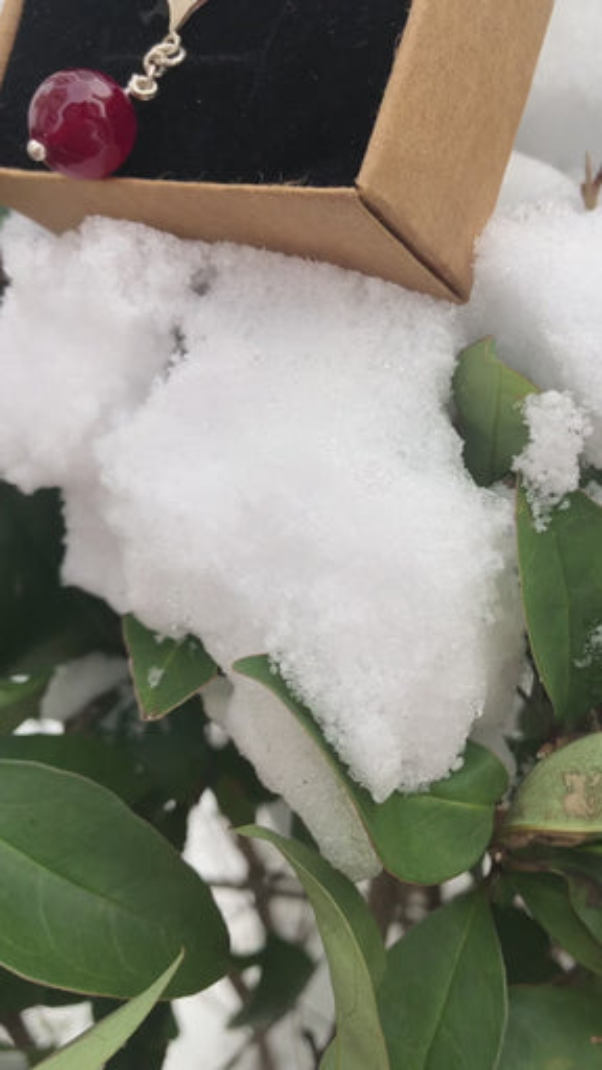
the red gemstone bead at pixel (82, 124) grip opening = 12 mm
